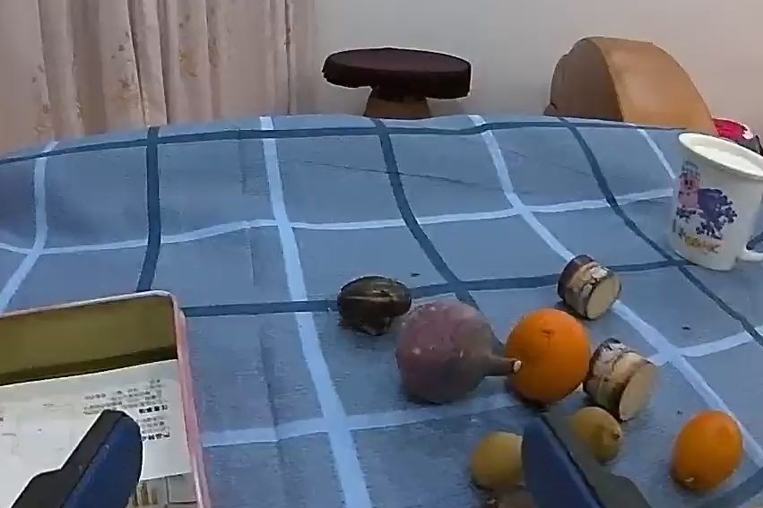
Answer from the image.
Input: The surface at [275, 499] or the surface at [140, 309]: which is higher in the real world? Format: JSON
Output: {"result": "surface at [140, 309]"}
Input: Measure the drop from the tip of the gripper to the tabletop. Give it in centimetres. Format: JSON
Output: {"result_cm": 10.0}
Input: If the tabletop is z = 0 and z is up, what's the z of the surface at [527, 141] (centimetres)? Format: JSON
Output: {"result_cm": 4.3}
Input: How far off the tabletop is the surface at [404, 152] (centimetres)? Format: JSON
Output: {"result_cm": 3.5}
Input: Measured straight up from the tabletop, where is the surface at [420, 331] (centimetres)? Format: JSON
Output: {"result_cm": 3.9}
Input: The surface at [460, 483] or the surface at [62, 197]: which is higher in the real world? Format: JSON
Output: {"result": "surface at [62, 197]"}
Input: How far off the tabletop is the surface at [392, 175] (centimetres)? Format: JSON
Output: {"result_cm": 2.0}
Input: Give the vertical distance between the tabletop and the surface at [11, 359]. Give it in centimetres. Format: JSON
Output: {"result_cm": 1.5}
